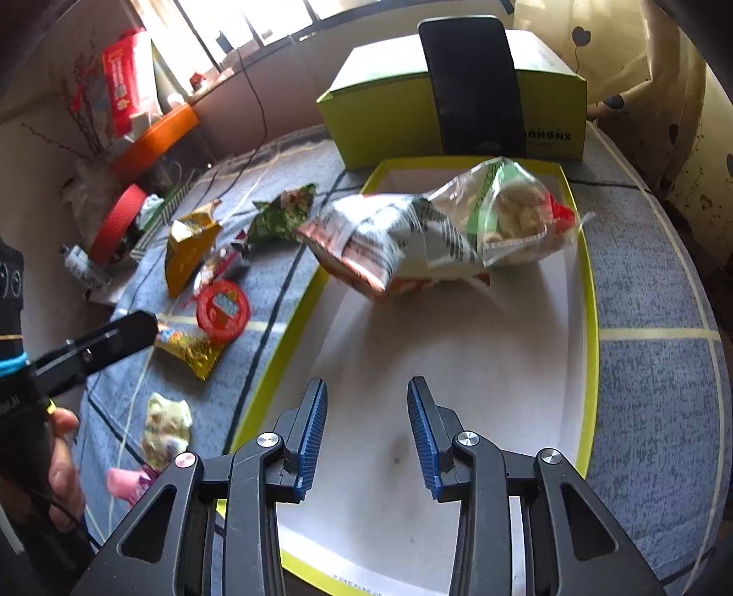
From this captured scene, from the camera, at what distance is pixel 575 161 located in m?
0.200

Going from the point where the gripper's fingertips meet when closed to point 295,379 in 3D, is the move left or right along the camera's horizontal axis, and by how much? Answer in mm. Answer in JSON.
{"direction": "left", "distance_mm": 41}

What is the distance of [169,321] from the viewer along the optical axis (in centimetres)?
26.4

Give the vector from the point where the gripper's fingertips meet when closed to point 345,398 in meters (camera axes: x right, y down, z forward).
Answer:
(-0.012, 0.012, 0.022)

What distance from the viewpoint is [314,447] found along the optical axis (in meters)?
0.084

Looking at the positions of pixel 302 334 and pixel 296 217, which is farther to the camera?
pixel 296 217

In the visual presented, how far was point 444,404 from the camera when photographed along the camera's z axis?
0.131 meters

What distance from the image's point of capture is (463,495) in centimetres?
6.2

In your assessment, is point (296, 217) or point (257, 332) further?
point (296, 217)

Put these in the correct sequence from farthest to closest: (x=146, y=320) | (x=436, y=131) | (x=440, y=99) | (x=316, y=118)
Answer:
(x=316, y=118), (x=436, y=131), (x=440, y=99), (x=146, y=320)

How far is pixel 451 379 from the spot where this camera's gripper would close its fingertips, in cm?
4.3

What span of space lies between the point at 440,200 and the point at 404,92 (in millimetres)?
157

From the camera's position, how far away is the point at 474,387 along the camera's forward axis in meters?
0.130

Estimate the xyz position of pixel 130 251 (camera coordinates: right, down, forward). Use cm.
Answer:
(-51.9, -13.1, 44.9)

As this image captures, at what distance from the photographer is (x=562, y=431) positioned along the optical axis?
9.8 centimetres

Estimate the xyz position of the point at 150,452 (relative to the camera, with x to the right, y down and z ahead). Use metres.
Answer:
(-0.173, 0.113, 0.155)

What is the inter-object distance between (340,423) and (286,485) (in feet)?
0.270

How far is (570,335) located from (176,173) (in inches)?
31.88

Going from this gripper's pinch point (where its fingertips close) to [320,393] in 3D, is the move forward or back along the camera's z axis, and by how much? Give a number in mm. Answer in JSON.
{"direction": "back", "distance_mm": 24}

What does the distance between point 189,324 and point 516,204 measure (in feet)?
0.953

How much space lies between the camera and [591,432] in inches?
2.93

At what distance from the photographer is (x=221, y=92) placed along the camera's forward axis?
0.456 metres

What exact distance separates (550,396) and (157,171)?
2.720 feet

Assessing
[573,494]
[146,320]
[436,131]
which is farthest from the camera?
[436,131]

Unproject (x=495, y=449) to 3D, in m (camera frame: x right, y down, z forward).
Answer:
(0.038, 0.041, 0.070)

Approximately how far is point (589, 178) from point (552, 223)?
0.167 metres

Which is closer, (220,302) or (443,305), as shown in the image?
(443,305)
